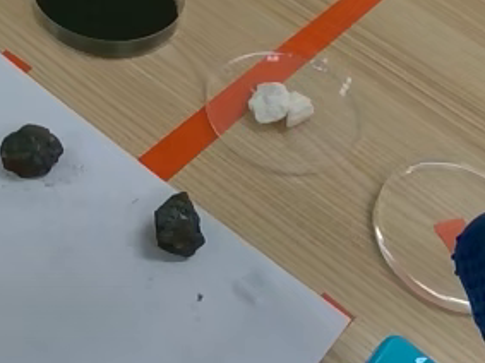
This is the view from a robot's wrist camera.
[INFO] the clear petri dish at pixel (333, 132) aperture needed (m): 0.089
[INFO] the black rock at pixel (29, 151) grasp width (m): 0.026
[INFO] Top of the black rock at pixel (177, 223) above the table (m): 0.019
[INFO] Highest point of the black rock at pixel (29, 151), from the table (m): 0.019
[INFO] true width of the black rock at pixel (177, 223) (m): 0.021
